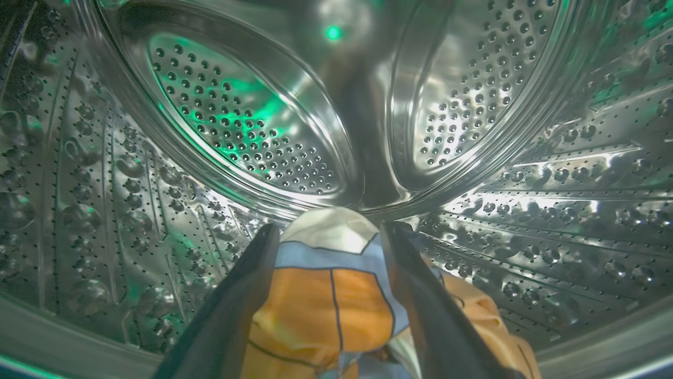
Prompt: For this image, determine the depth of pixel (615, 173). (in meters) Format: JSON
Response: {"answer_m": 0.211}

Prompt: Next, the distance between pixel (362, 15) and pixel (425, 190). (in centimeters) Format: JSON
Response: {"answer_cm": 22.6}

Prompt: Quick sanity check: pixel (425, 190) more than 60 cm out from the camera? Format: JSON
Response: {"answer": false}

